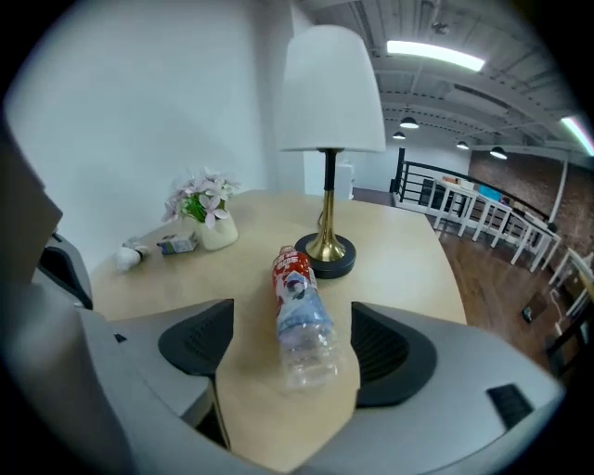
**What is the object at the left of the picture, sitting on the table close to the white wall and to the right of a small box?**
A small pot of flowers

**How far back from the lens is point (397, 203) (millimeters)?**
~2486 millimetres

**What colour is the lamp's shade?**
White

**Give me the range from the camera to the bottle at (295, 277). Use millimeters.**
~173 millimetres

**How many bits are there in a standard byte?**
Eight

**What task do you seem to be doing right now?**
I seem to be reaching to grasp a plastic bottle lying on the table.

